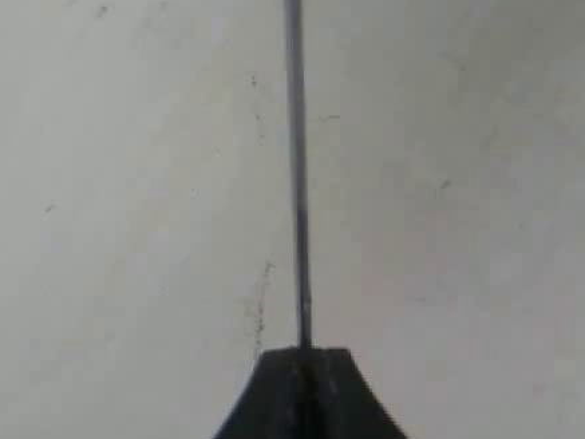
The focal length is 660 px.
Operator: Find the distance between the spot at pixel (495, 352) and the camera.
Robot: around 0.240 metres
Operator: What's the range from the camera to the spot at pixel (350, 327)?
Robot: around 0.252 metres
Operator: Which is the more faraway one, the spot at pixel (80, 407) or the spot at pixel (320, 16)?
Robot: the spot at pixel (80, 407)
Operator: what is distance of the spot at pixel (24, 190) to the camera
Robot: around 0.270 metres
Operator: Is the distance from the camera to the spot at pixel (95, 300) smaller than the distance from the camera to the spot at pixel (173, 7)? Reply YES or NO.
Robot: NO
